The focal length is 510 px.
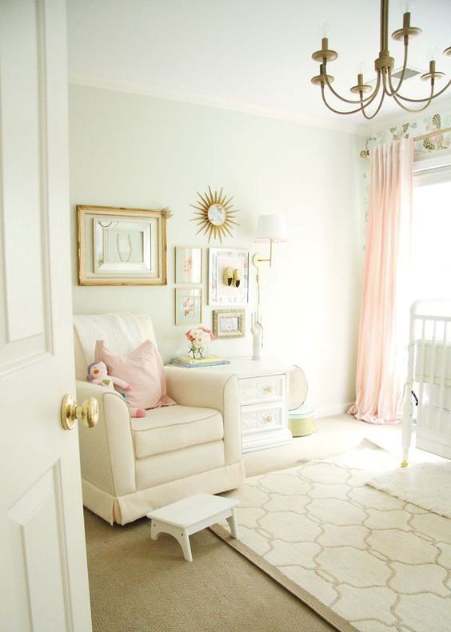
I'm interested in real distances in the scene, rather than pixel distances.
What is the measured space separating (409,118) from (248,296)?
76.6 inches

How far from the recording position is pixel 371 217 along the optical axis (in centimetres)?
440

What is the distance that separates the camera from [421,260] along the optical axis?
13.7ft

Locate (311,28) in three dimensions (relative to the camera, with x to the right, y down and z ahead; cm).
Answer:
(45, -152, 268)

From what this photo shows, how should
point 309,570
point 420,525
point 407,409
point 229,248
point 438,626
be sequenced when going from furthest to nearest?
point 229,248
point 407,409
point 420,525
point 309,570
point 438,626

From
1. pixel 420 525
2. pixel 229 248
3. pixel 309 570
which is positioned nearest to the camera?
pixel 309 570

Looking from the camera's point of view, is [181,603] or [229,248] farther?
[229,248]

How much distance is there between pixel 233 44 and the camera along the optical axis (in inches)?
113

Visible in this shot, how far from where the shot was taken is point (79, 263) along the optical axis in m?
3.27

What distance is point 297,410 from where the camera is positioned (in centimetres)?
392

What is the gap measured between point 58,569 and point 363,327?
3894 mm

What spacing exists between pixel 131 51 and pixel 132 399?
79.1 inches

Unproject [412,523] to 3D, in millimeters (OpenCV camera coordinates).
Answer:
(918, 1022, 2496)

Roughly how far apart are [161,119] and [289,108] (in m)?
1.09

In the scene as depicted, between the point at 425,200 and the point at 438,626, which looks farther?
the point at 425,200

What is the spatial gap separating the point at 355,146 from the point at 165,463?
11.0 ft

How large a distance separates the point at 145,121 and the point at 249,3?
1.26 meters

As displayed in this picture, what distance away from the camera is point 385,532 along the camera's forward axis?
2.40 m

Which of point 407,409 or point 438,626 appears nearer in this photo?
point 438,626

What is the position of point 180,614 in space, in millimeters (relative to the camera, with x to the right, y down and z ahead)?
(-162, 1070, 1820)

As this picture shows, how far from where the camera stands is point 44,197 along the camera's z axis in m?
0.86

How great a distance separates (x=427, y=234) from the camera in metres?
4.13

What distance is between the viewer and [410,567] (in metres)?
2.11
